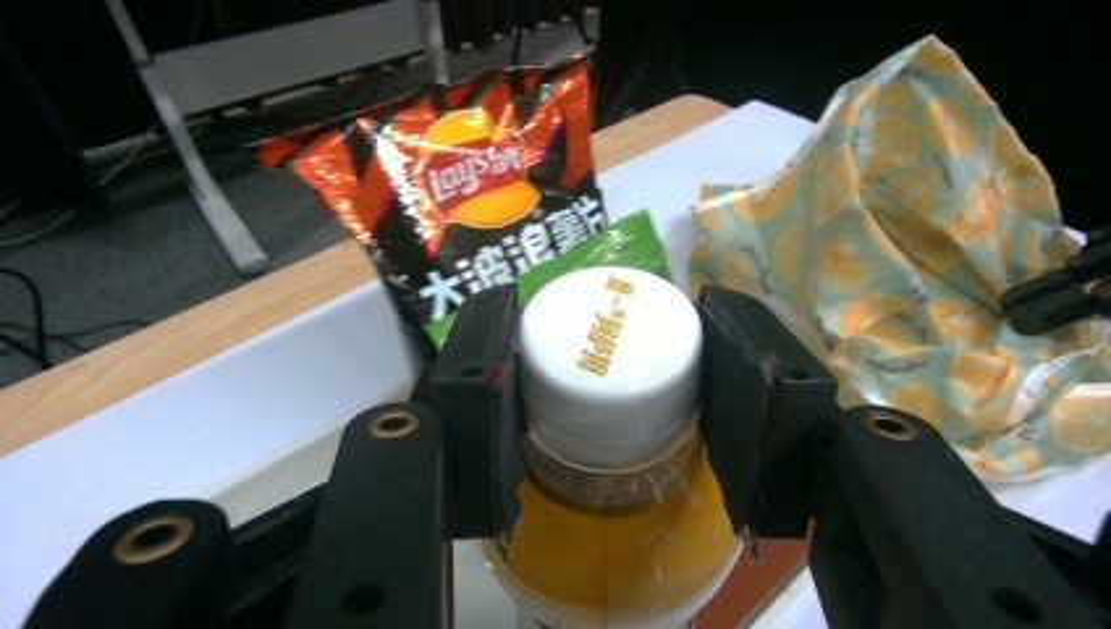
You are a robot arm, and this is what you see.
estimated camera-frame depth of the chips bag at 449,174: 0.25 m.
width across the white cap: 0.03 m.
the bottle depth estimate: 0.10 m.
